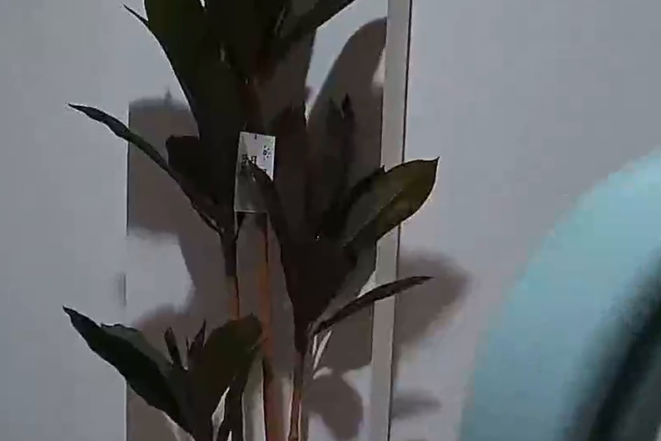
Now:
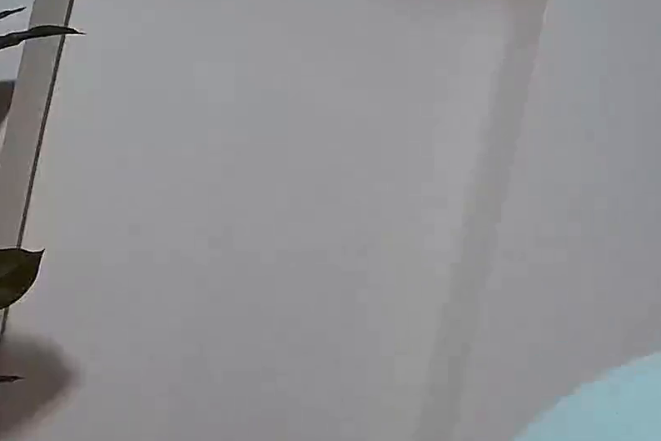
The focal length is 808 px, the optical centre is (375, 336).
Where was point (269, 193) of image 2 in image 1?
[624, 80]
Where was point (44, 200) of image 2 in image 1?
[424, 120]
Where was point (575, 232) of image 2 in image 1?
out of view
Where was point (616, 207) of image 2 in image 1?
out of view
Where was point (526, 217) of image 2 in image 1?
out of view
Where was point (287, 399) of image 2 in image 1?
out of view
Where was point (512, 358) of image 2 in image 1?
out of view
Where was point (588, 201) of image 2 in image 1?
out of view
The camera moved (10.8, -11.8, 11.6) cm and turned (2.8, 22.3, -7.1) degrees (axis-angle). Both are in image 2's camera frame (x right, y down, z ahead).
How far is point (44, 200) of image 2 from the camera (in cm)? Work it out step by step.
Same point in image 1: (424, 120)
Lens distortion: small
Corrected for the turn = (424, 120) rotated by (-2.8, -22.3, 7.1) degrees = (127, 141)
Disparity in x = 127 - 44 = 83 px
Pixels from centre = 127 - 375 = -248 px
Depth = (focal length * move right - pixels from centre * move ahead) / disparity = (808 * 10.8 - (-248) * 11.6) / 83 = (8726.4 - (-2876.8)) / 83 = 11603.2 / 83 = 139.8 cm
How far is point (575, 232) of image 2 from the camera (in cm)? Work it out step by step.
Same point in image 1: out of view, so can't triangulate
Estimated depth ~ 135.9 cm
